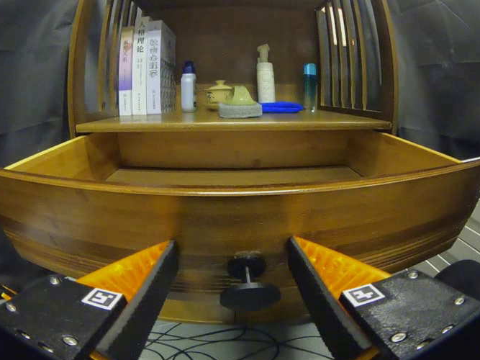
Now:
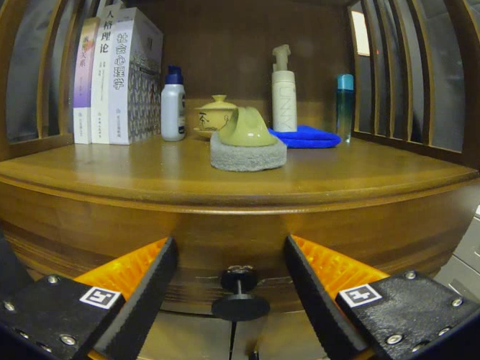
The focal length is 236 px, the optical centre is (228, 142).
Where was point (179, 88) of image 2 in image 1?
[193, 76]
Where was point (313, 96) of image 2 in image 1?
[288, 79]
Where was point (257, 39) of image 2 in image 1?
[247, 39]
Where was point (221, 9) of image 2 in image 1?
[218, 16]
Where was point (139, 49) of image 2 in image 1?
[164, 49]
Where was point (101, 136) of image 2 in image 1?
[140, 109]
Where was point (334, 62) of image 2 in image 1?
[304, 54]
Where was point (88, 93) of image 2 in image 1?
[129, 80]
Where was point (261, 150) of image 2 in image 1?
[247, 107]
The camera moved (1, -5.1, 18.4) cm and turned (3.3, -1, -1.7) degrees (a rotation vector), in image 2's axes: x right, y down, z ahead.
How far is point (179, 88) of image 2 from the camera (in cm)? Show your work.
Match in image 1: (193, 76)
Lens distortion: too large to triangulate
Depth by eye: about 36.9 cm
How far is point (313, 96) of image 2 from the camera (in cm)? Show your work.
Match in image 1: (288, 79)
Lens distortion: too large to triangulate
Depth by eye: about 48.8 cm
